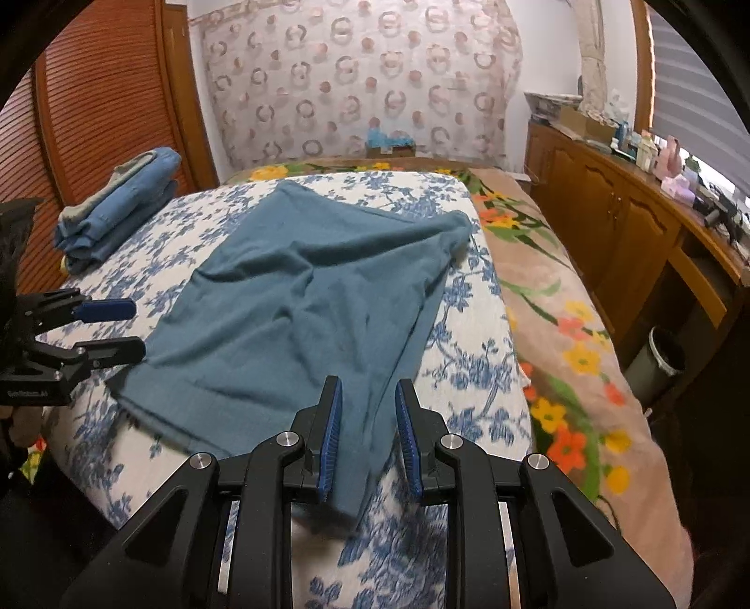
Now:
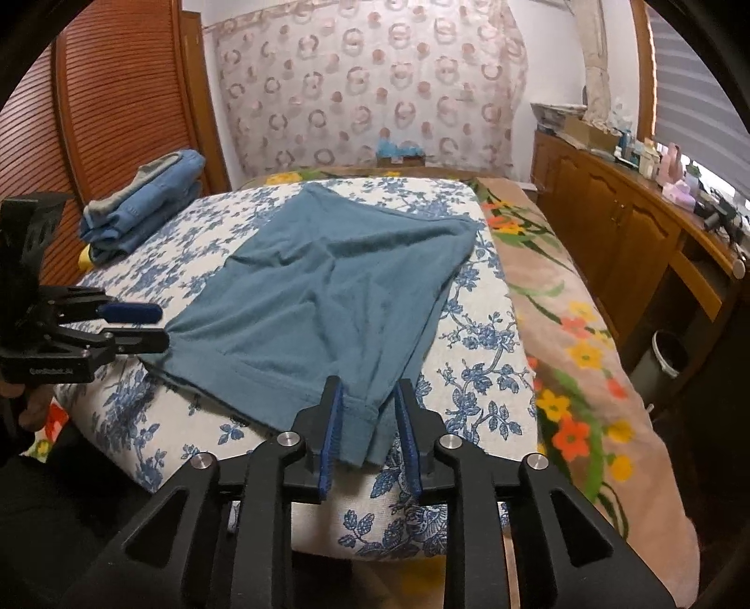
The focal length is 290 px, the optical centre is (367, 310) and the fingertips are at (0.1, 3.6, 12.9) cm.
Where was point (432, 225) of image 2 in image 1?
[418, 226]
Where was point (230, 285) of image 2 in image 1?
[197, 302]
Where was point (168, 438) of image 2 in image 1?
[132, 481]
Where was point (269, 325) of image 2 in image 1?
[240, 347]
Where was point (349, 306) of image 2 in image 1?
[329, 320]
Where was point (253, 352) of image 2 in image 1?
[223, 379]
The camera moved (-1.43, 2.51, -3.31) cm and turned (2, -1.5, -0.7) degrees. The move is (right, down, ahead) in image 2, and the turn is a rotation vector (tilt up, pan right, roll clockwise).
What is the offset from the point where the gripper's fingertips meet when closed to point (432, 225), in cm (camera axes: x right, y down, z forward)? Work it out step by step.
Same point in image 1: (418, 226)
Lens distortion: too large to triangulate
Estimated depth ≈ 27.9 cm
Right of the camera ≈ 6.6 cm
Down from the camera ≈ -8.7 cm
Offset = (right, down, depth) - fingertips = (6.6, -8.7, 27.9) - (0.1, 3.6, 12.9) = (6.5, -12.3, 15.0) cm
Between the fingers? no
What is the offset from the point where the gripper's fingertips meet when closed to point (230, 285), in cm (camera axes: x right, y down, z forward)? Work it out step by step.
Same point in image 1: (197, 302)
Lens distortion: too large to triangulate
Estimated depth ≈ 24.0 cm
Right of the camera ≈ -12.3 cm
Down from the camera ≈ -2.2 cm
Offset = (right, down, depth) - fingertips = (-12.3, -2.2, 24.0) - (0.1, 3.6, 12.9) = (-12.4, -5.8, 11.1) cm
Between the fingers? no
